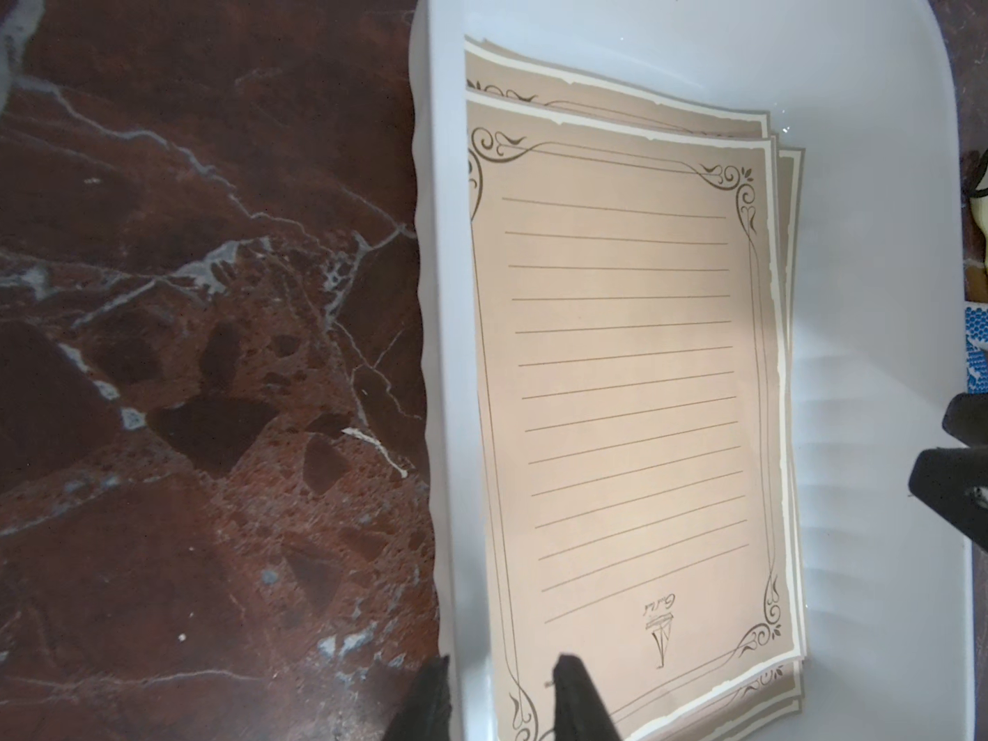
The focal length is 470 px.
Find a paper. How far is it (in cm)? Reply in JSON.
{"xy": [624, 221], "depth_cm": 20.7}
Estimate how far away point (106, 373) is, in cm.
13.1
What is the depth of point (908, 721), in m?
0.224
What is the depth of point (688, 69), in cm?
21.2
